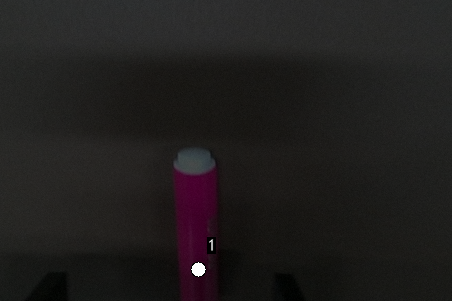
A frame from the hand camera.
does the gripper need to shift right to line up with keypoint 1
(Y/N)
Y.
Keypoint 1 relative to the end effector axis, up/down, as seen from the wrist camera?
1.2 centimetres up.
